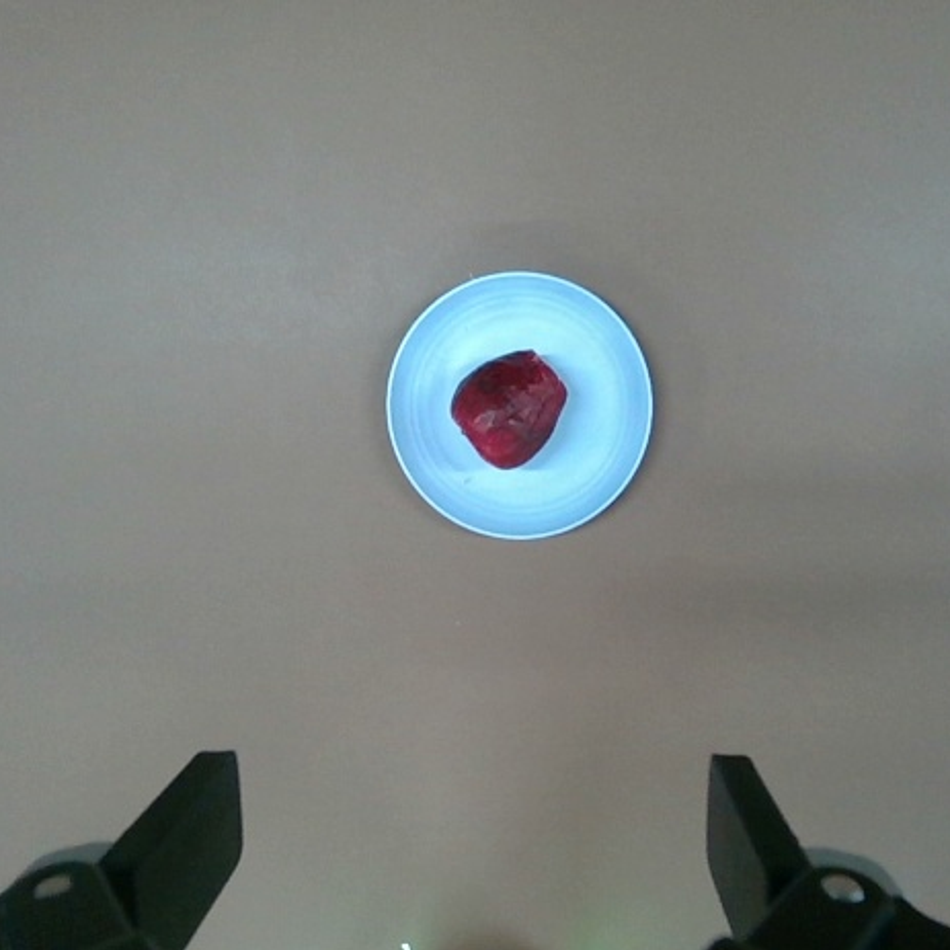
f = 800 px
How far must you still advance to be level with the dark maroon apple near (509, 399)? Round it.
39cm forward.
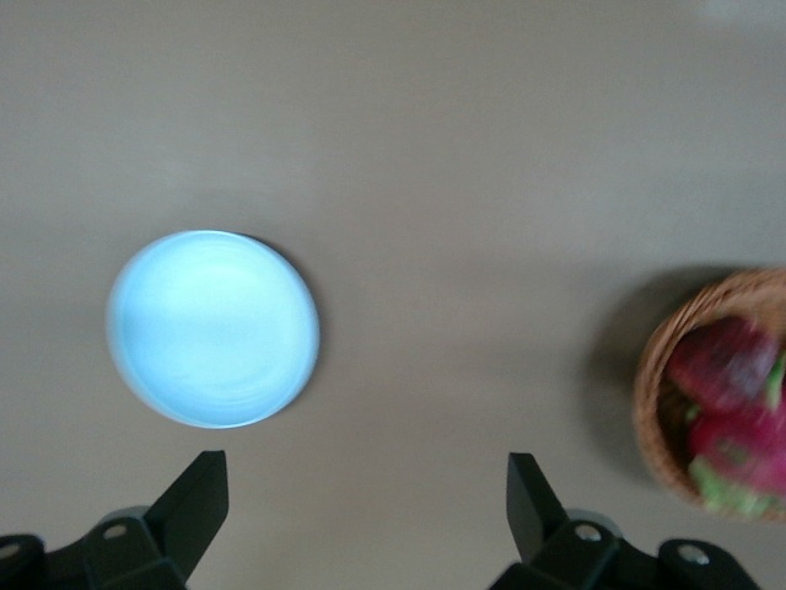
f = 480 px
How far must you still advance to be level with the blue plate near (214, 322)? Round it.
32cm forward.
